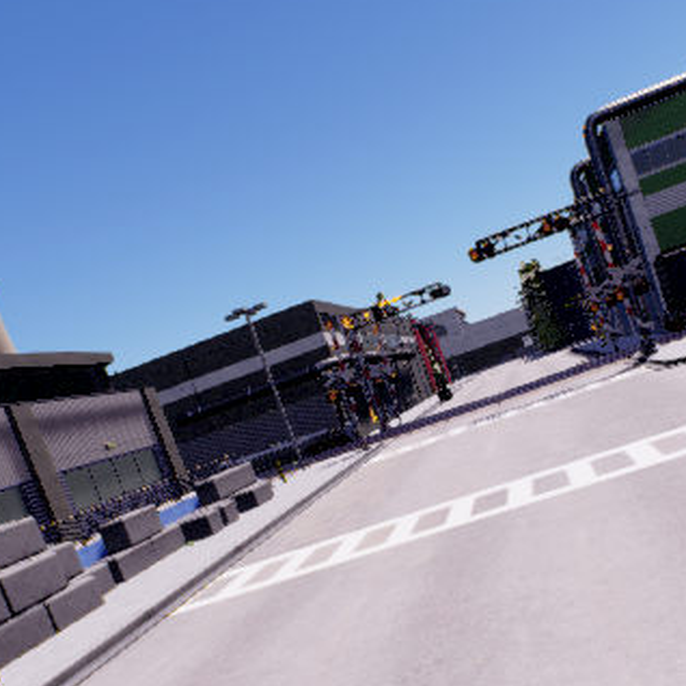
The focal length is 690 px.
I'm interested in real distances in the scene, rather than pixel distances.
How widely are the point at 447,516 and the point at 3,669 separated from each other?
392 inches

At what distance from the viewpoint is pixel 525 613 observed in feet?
25.8

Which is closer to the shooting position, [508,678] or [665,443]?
[508,678]

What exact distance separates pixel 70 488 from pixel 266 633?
638 inches

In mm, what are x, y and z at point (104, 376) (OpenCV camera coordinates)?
(-14028, 2388, 43871)

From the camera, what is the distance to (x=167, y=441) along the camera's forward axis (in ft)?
104

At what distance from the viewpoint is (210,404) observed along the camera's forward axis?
174 feet

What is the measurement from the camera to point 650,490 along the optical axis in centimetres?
1107

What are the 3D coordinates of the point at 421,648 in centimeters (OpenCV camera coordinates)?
(97, 378, 804)

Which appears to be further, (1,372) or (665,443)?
(1,372)

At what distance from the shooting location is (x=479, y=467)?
2027 cm

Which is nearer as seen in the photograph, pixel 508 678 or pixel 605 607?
pixel 508 678

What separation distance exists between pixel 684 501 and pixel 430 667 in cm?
507

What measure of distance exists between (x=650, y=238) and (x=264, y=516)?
34456 mm

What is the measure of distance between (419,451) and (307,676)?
73.9 ft

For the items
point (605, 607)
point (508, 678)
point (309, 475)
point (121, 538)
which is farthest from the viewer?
point (309, 475)

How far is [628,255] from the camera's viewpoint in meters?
36.7

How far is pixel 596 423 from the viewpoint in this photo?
66.8 feet

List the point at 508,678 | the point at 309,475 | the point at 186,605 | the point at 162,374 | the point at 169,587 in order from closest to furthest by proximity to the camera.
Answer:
1. the point at 508,678
2. the point at 186,605
3. the point at 169,587
4. the point at 309,475
5. the point at 162,374

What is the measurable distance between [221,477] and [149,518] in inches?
229

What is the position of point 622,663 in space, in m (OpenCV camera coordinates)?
(2.60, 3.00, 5.83)

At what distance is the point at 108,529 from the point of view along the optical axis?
22.6m

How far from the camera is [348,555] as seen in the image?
1480 cm
